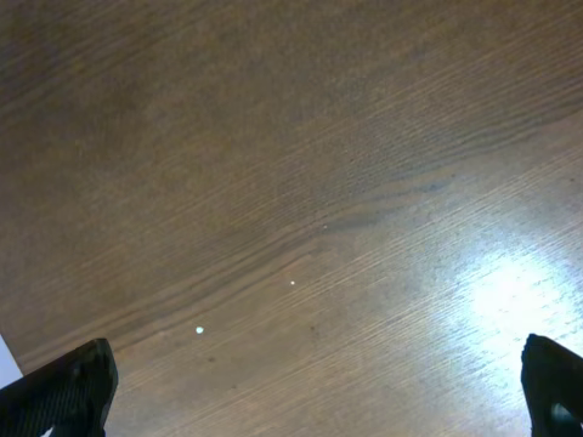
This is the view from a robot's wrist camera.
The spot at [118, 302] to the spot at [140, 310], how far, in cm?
Around 1.6 cm.
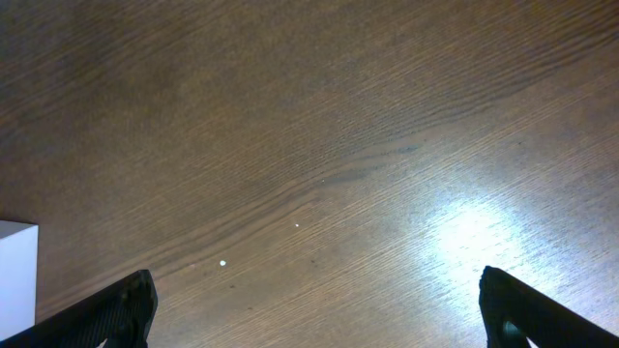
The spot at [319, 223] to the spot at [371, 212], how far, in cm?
Around 4.8 cm.
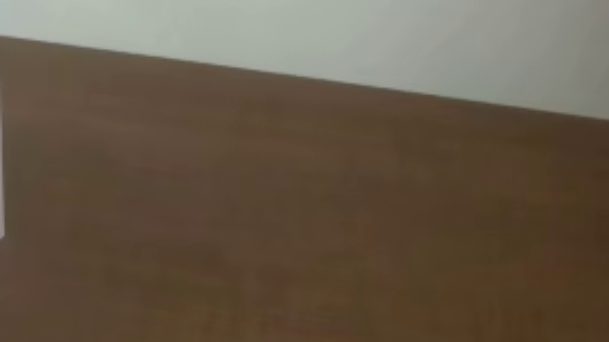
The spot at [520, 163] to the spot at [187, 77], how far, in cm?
Around 25.7 cm.
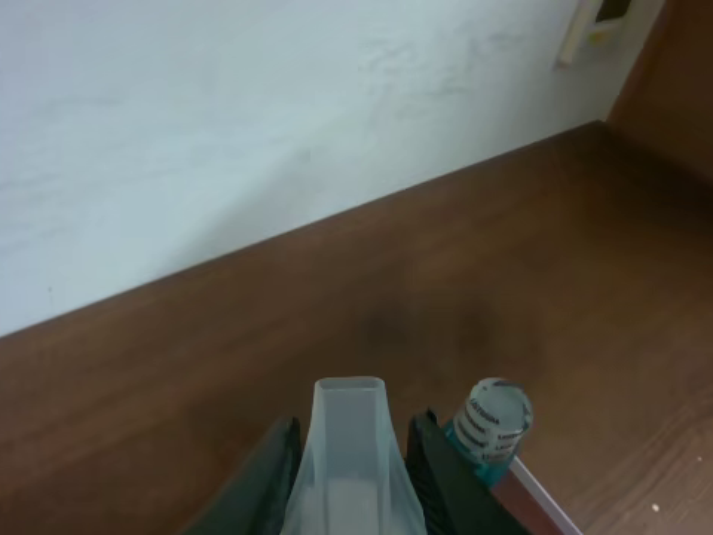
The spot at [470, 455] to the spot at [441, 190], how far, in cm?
Around 46.7 cm.
